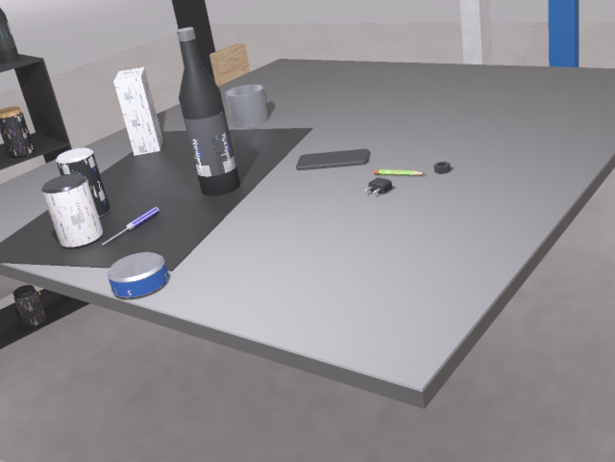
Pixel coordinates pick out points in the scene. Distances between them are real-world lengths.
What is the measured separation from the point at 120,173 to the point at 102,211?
8.87 inches

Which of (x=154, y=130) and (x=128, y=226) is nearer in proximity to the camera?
(x=128, y=226)

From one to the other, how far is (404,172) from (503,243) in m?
0.320

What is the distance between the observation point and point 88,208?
1.289m

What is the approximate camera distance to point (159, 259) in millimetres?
1137

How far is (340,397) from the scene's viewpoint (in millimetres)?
1984

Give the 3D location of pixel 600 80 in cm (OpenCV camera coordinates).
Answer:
(66.8, -34.4, 168.5)

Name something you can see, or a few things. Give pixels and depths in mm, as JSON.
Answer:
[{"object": "bottle", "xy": [206, 122], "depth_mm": 1354}, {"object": "screwdriver", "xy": [137, 221], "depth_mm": 1339}, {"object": "pencil", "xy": [397, 172], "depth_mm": 1365}, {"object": "can", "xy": [72, 211], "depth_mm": 1270}]

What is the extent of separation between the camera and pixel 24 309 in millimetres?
2539

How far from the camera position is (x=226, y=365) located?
2.204m

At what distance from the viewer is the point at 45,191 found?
1.262 meters

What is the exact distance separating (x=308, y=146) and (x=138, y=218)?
0.416 metres

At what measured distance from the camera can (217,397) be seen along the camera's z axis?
2072mm

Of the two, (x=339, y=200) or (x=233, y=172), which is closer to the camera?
(x=339, y=200)

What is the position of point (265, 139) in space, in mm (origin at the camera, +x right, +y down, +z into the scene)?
(-92, -203, 1668)

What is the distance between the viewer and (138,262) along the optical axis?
3.739 ft

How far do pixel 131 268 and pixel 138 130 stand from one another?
0.628 metres
